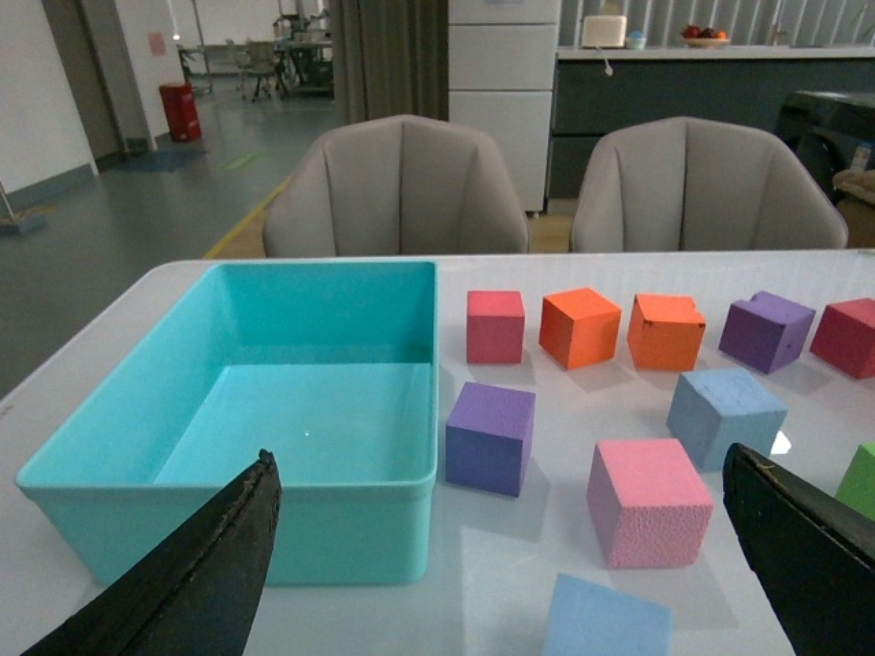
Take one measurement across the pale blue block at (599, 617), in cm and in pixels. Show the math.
True span ≈ 6.0 cm
Edge pixels: (550, 614), (670, 623)
Apparent span = sqrt((670 - 550)^2 + (623 - 614)^2) = 120 px
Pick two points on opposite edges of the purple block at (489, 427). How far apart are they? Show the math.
True span ≈ 8.1 cm
Edge pixels: (479, 489), (497, 386)
Apparent span = sqrt((497 - 479)^2 + (489 - 386)^2) = 105 px
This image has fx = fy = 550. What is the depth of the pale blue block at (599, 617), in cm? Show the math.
Distance = focal length * true span / apparent span = 550 * 6.0 / 120 = 27.5 cm
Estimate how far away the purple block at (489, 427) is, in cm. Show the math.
Distance = focal length * true span / apparent span = 550 * 8.1 / 105 = 42.4 cm
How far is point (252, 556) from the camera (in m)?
0.087
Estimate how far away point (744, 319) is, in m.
0.565
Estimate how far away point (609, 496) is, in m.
0.357
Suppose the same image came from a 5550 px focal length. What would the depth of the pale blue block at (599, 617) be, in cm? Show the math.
Distance = focal length * true span / apparent span = 5550 * 6.0 / 120 = 277.5 cm
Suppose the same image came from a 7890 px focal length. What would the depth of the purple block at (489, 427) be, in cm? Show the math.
Distance = focal length * true span / apparent span = 7890 * 8.1 / 105 = 608.7 cm
